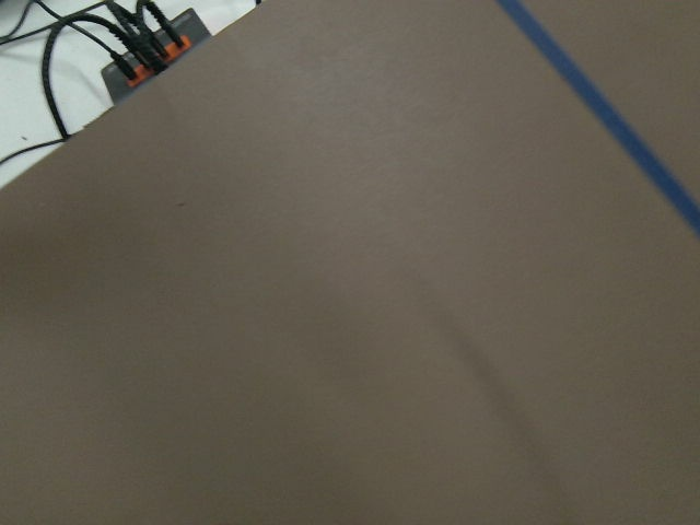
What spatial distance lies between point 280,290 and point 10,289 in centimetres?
16.0

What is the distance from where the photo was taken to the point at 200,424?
10.42 inches

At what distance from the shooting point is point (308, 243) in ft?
0.911

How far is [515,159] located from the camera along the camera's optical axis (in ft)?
0.897

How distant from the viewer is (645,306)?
0.252m

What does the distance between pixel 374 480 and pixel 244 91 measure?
0.743ft

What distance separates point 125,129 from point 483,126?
210mm

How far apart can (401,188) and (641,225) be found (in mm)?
124

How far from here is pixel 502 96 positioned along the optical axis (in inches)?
11.03

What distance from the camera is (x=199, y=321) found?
0.907 ft

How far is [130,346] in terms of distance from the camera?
0.911 ft

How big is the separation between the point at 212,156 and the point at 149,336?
107 millimetres

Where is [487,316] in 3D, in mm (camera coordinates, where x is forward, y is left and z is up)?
(259, -70, -29)

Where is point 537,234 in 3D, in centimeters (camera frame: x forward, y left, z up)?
(26.5, -9.7, 1.4)

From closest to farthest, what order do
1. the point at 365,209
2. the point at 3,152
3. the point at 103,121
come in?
the point at 365,209
the point at 103,121
the point at 3,152

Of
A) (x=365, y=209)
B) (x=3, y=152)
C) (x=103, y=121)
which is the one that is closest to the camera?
(x=365, y=209)

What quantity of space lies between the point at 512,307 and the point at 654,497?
10.8 cm

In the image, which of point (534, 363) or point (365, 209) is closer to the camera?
point (534, 363)

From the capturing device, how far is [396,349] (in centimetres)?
26.1

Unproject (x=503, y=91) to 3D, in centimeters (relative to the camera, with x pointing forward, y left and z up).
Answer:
(28.1, -8.5, 9.4)

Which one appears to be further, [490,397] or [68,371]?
[68,371]

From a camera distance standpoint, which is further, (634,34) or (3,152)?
(3,152)

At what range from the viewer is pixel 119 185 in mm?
297
